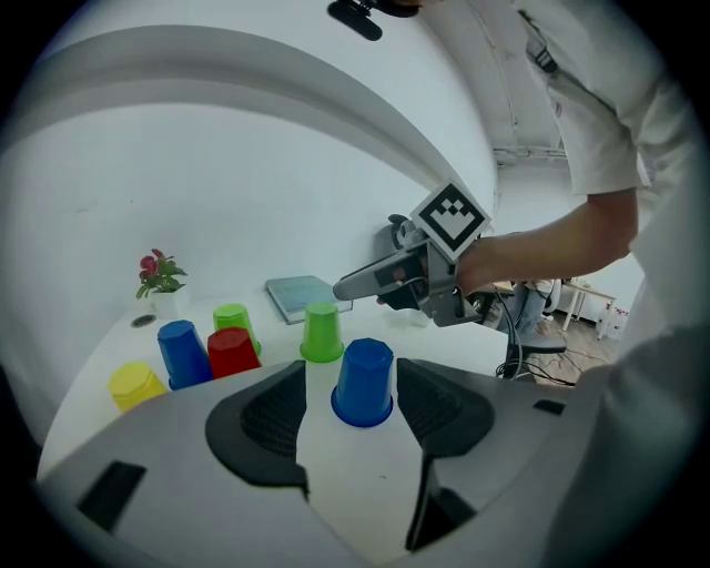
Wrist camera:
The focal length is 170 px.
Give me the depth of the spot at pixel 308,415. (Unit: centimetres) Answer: Approx. 15.3 centimetres
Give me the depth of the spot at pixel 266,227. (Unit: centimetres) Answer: Approx. 46.9 centimetres
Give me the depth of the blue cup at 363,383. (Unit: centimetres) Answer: Approx. 13.8 centimetres
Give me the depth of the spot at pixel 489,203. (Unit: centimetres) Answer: Approx. 215.0 centimetres
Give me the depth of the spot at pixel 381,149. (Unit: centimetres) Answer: Approx. 67.1 centimetres
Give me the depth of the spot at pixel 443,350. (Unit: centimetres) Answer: Approx. 28.2 centimetres
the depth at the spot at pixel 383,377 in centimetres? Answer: Approx. 14.0 centimetres
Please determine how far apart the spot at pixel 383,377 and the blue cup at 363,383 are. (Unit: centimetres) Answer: Approx. 1.9 centimetres
